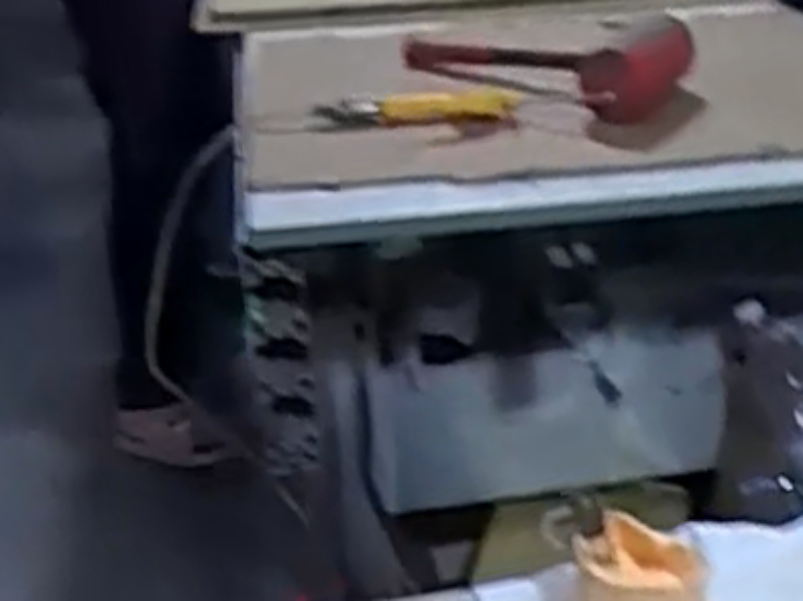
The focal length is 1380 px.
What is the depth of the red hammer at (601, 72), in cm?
139.2
